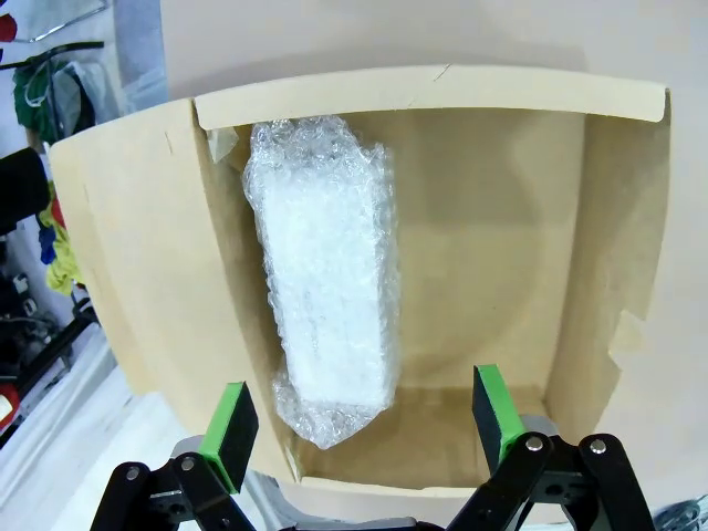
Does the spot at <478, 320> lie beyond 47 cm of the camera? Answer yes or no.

No

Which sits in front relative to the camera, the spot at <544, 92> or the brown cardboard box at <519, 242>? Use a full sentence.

Of the spot at <544, 92> and the brown cardboard box at <519, 242>, the lower depth value goes to the spot at <544, 92>.

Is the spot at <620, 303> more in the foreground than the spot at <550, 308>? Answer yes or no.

Yes

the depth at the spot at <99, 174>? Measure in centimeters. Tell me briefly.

The camera depth at the spot at <99, 174> is 20.4 cm.

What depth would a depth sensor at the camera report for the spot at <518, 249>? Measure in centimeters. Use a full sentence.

Judging by eye, the spot at <518, 249> is 23.3 cm from the camera.

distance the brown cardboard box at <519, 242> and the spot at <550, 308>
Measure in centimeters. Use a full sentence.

The actual distance between the brown cardboard box at <519, 242> and the spot at <550, 308> is close to 5.5 cm.

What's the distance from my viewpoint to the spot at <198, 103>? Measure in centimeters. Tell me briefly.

The spot at <198, 103> is at a depth of 13.5 cm.

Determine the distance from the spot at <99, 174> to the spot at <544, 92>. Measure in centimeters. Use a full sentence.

A string stretched from the spot at <99, 174> to the spot at <544, 92> would measure 23.6 cm.

